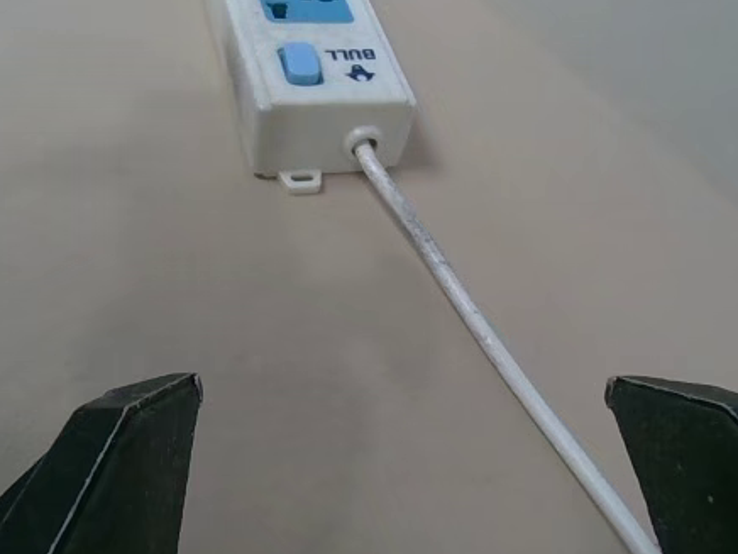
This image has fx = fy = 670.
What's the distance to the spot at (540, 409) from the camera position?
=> 220 mm
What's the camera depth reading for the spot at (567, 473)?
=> 209 mm
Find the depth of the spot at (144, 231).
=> 229 mm
